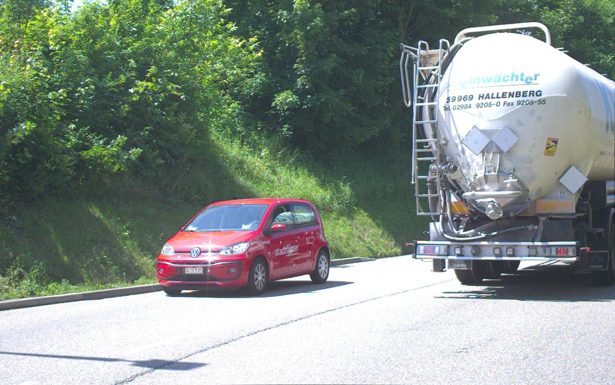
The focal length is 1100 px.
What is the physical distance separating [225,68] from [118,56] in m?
4.35

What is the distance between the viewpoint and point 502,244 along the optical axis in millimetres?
15124

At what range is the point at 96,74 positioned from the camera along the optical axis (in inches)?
881

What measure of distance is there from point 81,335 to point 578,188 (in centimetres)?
709

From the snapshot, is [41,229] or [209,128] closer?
[41,229]

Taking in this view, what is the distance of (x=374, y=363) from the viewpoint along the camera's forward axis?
33.4 ft

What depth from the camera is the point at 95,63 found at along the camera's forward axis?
21.8 meters

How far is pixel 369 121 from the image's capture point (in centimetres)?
3231

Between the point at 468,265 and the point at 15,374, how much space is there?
7165mm

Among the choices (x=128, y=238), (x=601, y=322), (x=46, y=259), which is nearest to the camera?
(x=601, y=322)

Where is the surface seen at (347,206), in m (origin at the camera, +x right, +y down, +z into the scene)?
(1.14, 0.48, 29.79)

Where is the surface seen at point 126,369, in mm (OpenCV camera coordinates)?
(-1653, 1649, 10113)

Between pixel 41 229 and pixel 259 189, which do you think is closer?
pixel 41 229

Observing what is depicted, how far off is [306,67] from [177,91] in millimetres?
9617

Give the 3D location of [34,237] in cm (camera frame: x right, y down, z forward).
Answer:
(-449, 80, 1816)

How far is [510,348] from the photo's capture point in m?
11.0

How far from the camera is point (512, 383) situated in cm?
909

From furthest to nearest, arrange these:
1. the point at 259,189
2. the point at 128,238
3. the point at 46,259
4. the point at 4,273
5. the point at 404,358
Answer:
the point at 259,189, the point at 128,238, the point at 46,259, the point at 4,273, the point at 404,358

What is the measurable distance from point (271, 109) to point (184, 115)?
869cm

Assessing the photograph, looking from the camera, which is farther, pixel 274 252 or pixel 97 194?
pixel 97 194

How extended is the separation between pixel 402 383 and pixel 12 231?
1048cm

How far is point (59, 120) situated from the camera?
19650 mm

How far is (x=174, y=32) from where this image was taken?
27.0 metres
